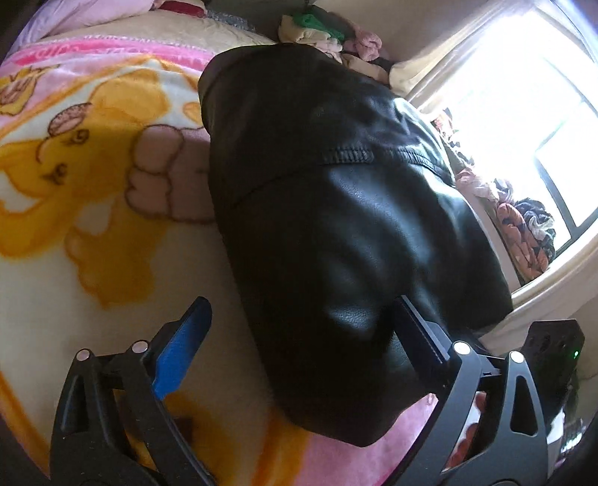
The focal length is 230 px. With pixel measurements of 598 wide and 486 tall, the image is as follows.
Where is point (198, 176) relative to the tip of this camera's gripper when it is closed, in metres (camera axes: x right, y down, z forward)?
(-0.089, -0.090, 0.057)

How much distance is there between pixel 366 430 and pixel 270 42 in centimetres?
161.7

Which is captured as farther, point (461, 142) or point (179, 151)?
point (461, 142)

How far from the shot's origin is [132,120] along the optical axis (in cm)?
17.5

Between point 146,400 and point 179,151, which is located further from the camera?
point 179,151

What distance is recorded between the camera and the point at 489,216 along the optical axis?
3.730 ft

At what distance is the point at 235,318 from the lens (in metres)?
0.138

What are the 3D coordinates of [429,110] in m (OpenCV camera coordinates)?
(1.007, -0.982, 1.363)

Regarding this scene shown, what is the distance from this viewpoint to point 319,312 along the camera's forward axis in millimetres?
97

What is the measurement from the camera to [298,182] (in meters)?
0.110

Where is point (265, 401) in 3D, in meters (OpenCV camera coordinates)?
(-0.020, 0.101, 0.116)

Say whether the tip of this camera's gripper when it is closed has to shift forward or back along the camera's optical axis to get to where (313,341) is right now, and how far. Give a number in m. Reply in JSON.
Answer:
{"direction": "back", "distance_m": 0.032}

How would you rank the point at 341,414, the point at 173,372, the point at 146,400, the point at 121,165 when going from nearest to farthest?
the point at 146,400, the point at 173,372, the point at 341,414, the point at 121,165

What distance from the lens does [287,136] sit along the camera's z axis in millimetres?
115

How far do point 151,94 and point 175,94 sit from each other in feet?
0.125

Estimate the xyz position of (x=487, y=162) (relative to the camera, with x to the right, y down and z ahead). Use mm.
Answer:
(1462, -587, 1253)

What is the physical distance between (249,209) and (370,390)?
0.112m

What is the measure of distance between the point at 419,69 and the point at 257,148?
1944 mm

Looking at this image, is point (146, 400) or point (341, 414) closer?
point (146, 400)

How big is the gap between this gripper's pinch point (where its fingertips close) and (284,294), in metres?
0.026

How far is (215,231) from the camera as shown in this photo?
0.541 ft

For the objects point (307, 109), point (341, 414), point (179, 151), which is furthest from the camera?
point (179, 151)

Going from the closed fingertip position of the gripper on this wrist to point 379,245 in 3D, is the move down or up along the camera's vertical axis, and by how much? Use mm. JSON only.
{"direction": "up", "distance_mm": 31}

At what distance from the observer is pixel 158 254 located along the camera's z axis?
13.3 cm

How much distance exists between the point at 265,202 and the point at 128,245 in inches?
3.96

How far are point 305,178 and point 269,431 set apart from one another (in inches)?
5.96

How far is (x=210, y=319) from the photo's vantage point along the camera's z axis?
0.108 meters
